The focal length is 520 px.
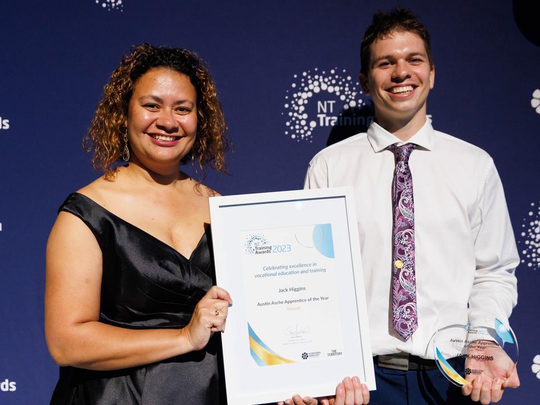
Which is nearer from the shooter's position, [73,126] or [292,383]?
[292,383]

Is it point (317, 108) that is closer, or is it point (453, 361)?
point (453, 361)

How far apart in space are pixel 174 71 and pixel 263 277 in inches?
27.6

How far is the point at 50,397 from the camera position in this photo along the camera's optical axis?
275 centimetres

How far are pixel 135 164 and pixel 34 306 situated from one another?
4.81 ft

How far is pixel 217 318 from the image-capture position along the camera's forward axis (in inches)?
56.8

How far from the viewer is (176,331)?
147 centimetres

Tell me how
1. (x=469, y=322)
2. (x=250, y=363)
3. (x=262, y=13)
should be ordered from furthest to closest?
(x=262, y=13)
(x=469, y=322)
(x=250, y=363)

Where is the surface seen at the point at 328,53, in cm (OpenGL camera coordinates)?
(29, 74, -255)

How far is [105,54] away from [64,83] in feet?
0.84

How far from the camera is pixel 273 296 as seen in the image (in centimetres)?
154

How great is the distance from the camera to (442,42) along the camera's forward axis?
2554mm

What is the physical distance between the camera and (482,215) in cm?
181

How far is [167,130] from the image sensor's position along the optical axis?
1.58m

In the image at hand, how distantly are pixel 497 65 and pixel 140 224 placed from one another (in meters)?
1.97

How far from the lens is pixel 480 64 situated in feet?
8.40

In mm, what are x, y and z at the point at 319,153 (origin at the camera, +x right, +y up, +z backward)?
(190, 188, -1972)

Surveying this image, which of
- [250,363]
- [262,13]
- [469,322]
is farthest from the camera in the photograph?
[262,13]

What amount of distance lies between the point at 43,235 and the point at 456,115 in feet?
7.21

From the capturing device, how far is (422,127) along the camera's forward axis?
1.84m

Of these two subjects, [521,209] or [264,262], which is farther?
[521,209]

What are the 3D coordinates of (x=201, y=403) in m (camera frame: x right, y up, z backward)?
(-0.21, -0.60, -1.55)

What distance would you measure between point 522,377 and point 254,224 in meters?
1.94
